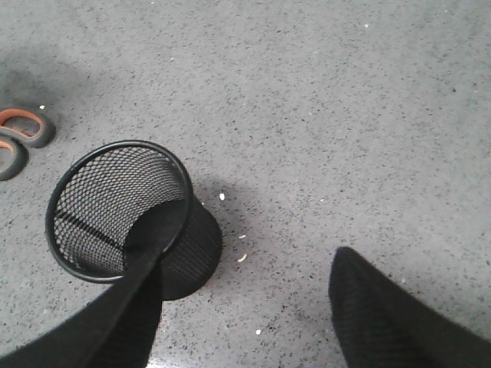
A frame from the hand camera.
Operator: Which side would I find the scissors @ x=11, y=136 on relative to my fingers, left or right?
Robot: left
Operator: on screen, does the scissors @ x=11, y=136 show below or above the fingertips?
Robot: above
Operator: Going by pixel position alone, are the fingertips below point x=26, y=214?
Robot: yes
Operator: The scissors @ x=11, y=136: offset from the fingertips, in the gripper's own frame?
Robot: 232 mm to the left, 24 mm down, 271 mm forward
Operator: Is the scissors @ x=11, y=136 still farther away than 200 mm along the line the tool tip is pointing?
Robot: yes
